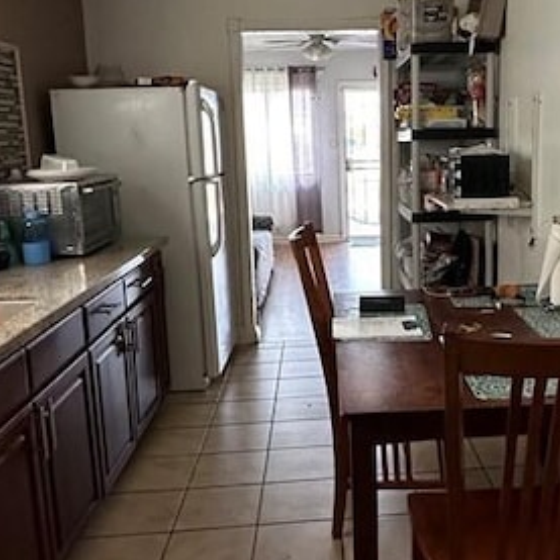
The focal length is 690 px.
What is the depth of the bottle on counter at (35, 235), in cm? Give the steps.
Edge pixels: (35, 210), (37, 266)
Real size ≈ 23.5 cm
Size in pixels = √((37 - 35)² + (266 - 210)²) = 56 px
Distance from the camera = focal length × real size / size in pixels = 690 × 23.5 / 56 = 289.6 cm
